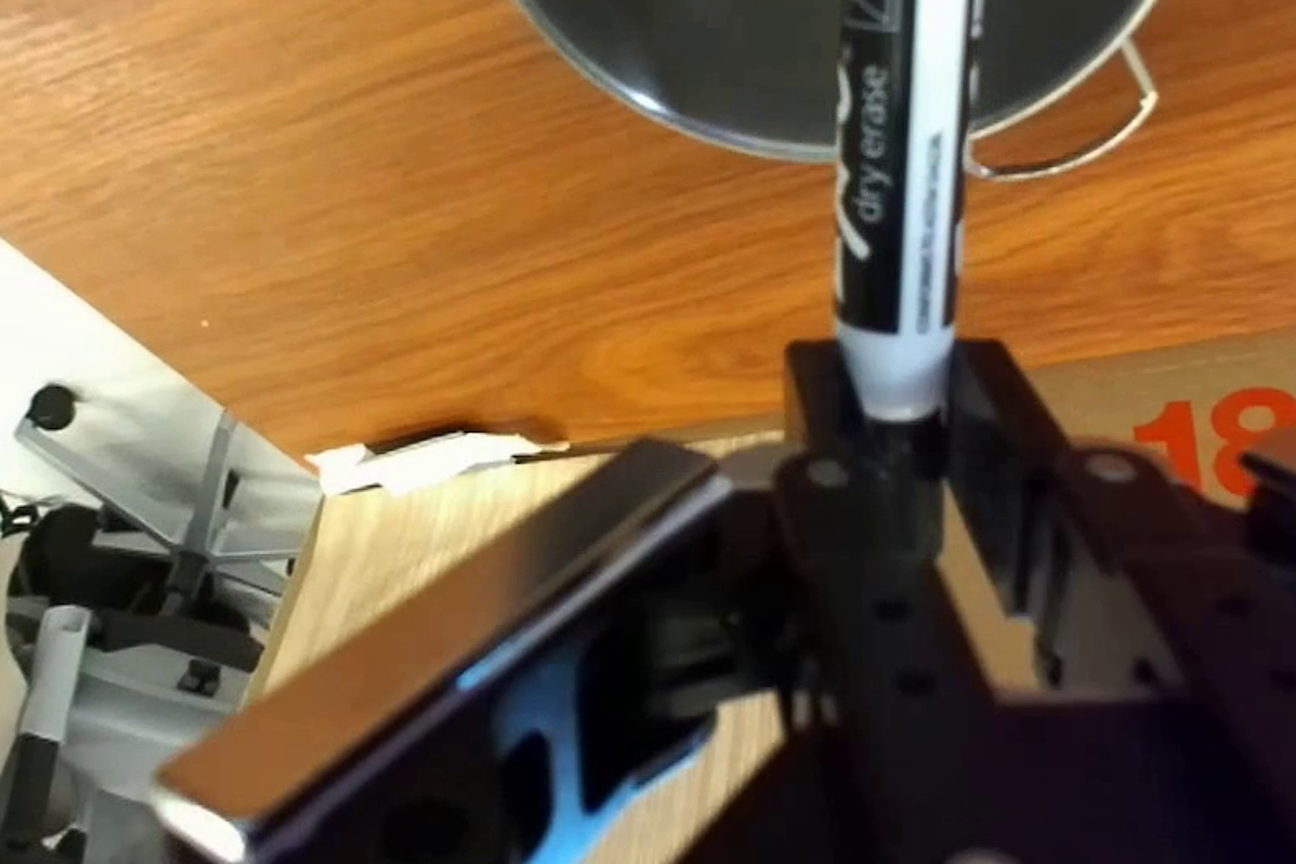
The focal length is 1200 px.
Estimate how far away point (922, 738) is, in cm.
8.4
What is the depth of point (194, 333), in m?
0.39
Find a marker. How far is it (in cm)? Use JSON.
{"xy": [891, 76], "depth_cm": 13.6}
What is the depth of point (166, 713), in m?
1.74
